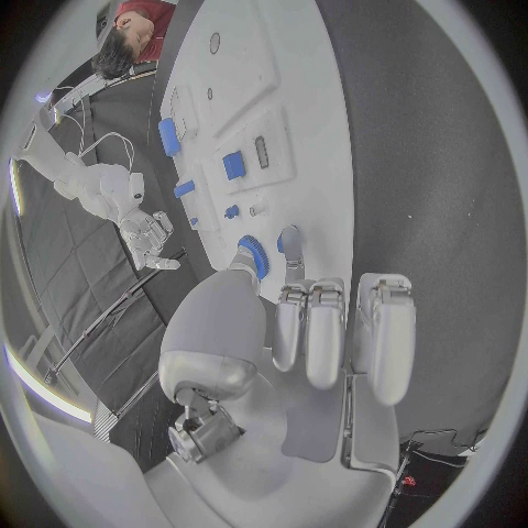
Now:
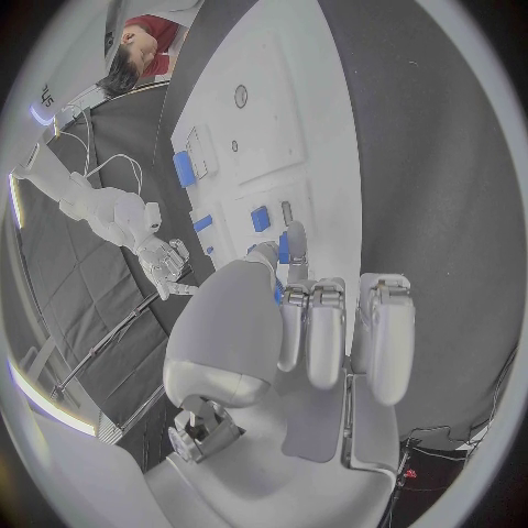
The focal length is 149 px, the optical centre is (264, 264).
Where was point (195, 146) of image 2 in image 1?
[176, 108]
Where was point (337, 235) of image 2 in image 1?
[320, 168]
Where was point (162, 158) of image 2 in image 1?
[154, 135]
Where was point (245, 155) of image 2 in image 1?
[219, 100]
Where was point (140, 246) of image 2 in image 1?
[123, 218]
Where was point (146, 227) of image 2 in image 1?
[130, 197]
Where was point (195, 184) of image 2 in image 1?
[180, 151]
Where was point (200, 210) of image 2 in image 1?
[184, 177]
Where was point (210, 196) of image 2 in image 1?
[193, 160]
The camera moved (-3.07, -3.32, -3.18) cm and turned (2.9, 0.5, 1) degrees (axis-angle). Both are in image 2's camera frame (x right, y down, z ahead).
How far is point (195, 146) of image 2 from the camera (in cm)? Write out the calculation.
Same point in image 1: (176, 108)
Lens distortion: too large to triangulate
Depth by eye ≈ 20.6 cm
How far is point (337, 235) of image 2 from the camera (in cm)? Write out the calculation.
Same point in image 1: (320, 168)
Lens distortion: too large to triangulate
Depth by eye ≈ 14.0 cm
